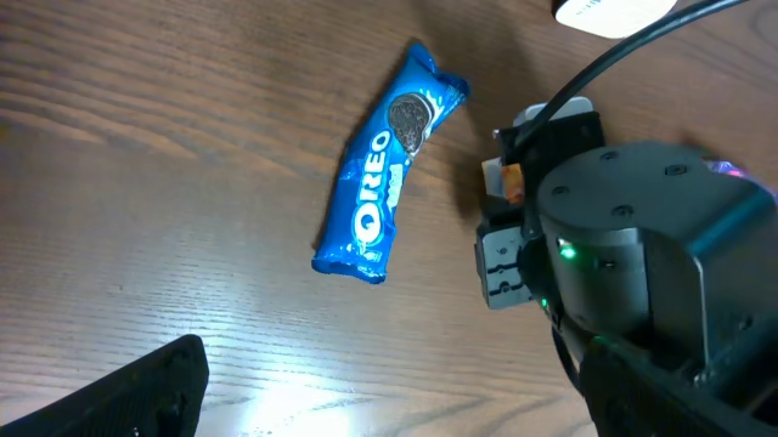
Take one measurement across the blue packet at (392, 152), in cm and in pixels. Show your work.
True span ≈ 18.6 cm
Opposite edges: (338, 273), (434, 62)
Span in pixels = √((434 - 338)² + (273 - 62)²) = 232 px
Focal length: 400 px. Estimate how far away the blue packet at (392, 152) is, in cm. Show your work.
Depth = focal length · true span / span in pixels = 400 · 18.6 / 232 = 32.1 cm
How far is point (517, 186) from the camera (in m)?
0.243
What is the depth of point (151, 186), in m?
0.284
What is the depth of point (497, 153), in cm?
35.9
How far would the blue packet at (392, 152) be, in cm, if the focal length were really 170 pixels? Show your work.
Depth = focal length · true span / span in pixels = 170 · 18.6 / 232 = 13.6 cm
